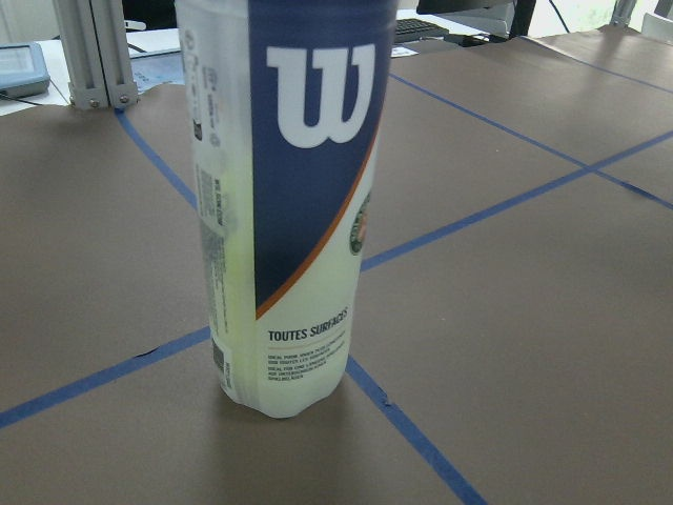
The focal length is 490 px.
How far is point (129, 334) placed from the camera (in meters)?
0.302

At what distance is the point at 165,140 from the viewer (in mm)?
510

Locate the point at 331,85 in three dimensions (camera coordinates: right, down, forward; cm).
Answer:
(-0.1, -5.1, 14.8)

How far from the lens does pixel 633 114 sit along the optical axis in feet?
2.243

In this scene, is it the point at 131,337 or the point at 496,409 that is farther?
the point at 131,337

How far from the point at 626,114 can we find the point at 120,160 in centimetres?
65.5

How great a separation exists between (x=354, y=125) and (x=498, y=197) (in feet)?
1.133

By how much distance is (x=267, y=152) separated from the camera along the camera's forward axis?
0.159 m

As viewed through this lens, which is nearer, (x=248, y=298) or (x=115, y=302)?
(x=248, y=298)

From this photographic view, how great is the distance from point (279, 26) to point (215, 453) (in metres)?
0.203

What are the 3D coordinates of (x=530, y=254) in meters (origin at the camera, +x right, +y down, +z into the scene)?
(0.159, 0.000, 0.401)

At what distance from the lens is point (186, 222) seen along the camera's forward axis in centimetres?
39.9

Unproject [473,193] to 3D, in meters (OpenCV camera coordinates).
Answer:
(0.134, -0.060, 0.475)

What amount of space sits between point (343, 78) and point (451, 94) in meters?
0.595

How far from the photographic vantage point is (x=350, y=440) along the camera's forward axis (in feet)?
0.842

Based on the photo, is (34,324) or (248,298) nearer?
(248,298)

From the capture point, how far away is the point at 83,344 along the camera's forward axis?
0.293 metres

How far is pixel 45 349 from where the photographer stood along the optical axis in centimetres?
28.8

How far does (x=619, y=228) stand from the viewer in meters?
0.442

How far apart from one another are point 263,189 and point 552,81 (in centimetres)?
75.1

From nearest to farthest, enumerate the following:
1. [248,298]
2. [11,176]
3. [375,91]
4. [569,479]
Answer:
[375,91] → [248,298] → [569,479] → [11,176]

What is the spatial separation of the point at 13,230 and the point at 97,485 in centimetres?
23.5

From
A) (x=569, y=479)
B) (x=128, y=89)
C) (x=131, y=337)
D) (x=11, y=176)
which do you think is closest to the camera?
(x=569, y=479)
